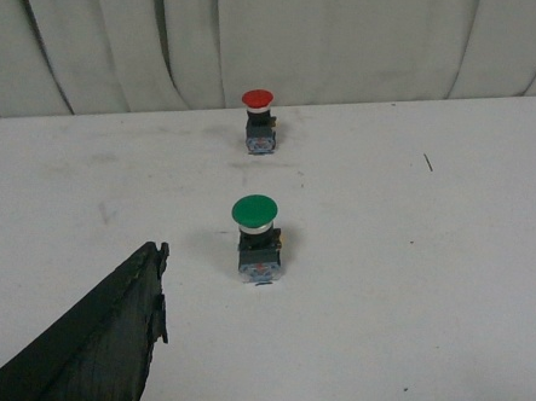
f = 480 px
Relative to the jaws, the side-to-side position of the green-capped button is 0.047 metres left.
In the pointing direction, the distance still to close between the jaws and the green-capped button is 0.240 metres.
